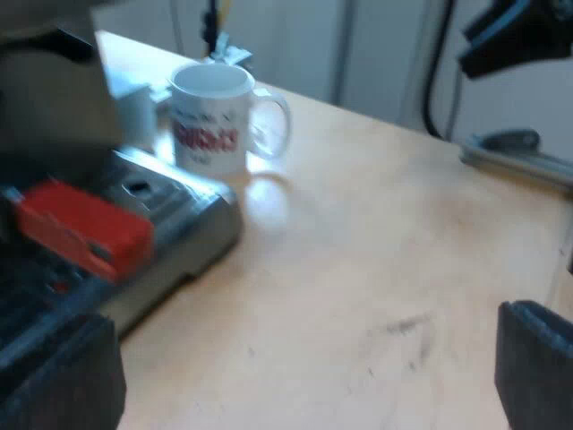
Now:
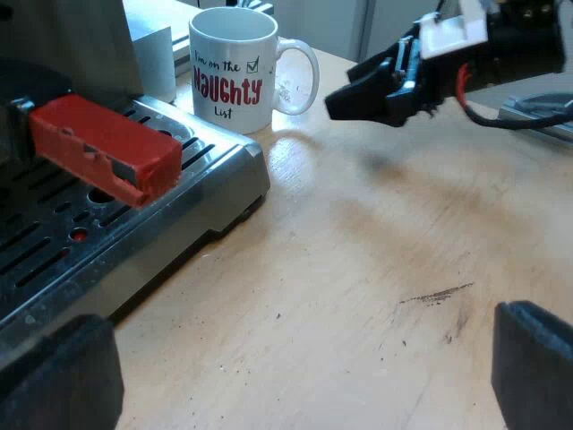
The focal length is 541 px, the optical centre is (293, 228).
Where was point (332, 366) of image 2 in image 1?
[303, 398]
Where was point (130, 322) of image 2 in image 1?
hidden
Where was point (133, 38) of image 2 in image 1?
[115, 95]
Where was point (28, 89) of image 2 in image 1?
[15, 179]
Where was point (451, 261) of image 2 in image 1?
[415, 293]
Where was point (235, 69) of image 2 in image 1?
[212, 120]
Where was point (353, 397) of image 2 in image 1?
[322, 426]
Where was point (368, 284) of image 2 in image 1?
[337, 318]
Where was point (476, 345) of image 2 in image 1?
[437, 372]
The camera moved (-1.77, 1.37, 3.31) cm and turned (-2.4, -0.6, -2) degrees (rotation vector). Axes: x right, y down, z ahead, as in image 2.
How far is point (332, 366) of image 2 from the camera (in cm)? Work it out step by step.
In image 1: (303, 398)
Lens distortion: small
Without the rotation = (303, 398) rotated by (2.4, 0.6, 2) degrees = (303, 374)
Disparity in x = 303 − 332 = -29 px
Pixels from centre = 303 − 293 = 10 px
Depth = (focal length × move right − pixels from centre × move ahead) ÷ disparity = (541 × (-1.77) − 10 × 3.31) ÷ (-29) = (-957.57 − 33.1) ÷ (-29) = -990.67 ÷ (-29) = 34.2 cm
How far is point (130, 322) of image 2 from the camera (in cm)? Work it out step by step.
In image 1: hidden, so can't triangulate
Depth ≈ 35.5 cm
